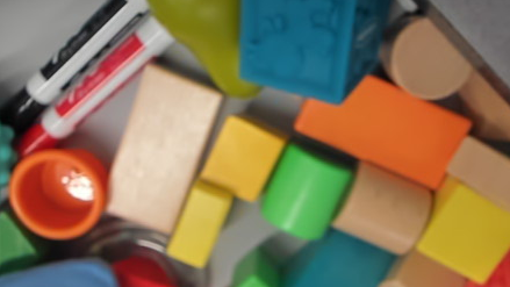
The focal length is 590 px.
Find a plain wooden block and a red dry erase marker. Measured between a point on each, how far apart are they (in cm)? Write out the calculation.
Plain wooden block: pixel (176, 110), depth ≈ 32.9 cm
Red dry erase marker: pixel (150, 41), depth ≈ 32.4 cm
Offset across the image ≈ 4.0 cm
Depth offset = 32.9 − 32.4 = 0.5 cm
Straight-line distance = √(offset across the image² + depth offset²) = √(4.0² + 0.5²) = 4.0 cm
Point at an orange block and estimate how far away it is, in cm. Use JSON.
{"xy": [392, 129], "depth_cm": 33.1}
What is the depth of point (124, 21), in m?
0.322
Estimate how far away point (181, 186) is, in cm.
33.9
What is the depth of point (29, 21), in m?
0.336
